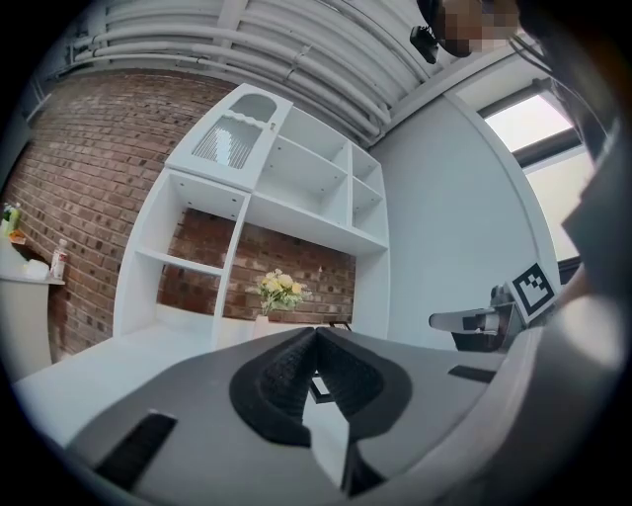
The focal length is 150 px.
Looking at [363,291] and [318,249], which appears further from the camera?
[318,249]

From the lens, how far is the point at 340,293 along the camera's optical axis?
2.988 feet

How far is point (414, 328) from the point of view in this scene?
74.9 cm

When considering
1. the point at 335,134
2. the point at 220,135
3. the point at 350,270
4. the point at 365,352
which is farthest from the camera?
the point at 350,270

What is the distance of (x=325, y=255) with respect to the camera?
90.7cm

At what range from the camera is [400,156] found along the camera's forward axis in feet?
3.728

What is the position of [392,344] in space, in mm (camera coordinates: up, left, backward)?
(-53, -43, -70)

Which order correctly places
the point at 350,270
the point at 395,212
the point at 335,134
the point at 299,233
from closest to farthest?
the point at 299,233, the point at 335,134, the point at 350,270, the point at 395,212

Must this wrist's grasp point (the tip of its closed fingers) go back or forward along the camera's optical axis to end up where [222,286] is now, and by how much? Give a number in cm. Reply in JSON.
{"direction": "forward", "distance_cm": 22.9}

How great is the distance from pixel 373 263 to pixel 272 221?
575 mm

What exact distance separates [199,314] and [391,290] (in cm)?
111.1

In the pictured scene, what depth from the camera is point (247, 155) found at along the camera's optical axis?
42.4 centimetres

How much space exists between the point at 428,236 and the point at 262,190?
1026 millimetres

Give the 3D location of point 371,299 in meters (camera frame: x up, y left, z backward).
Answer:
(-0.265, -0.301, -0.739)

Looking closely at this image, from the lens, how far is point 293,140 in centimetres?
79.4

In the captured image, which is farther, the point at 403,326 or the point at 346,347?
the point at 403,326

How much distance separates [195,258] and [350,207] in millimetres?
721

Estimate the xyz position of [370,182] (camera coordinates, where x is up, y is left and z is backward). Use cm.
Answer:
(46.8, -38.3, -93.6)

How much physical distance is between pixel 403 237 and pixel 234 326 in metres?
1.146

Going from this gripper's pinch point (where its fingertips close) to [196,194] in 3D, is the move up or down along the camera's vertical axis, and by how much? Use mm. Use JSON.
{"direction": "up", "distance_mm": 241}

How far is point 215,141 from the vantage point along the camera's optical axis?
377 millimetres

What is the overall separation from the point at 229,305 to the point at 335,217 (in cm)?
63.2

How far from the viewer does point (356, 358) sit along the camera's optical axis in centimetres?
6.3

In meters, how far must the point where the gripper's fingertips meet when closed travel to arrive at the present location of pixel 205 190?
0.504

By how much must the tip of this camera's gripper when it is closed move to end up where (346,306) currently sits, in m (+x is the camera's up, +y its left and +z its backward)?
(-0.315, -0.193, -0.806)

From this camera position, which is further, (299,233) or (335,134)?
(335,134)

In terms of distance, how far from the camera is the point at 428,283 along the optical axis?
76.2cm
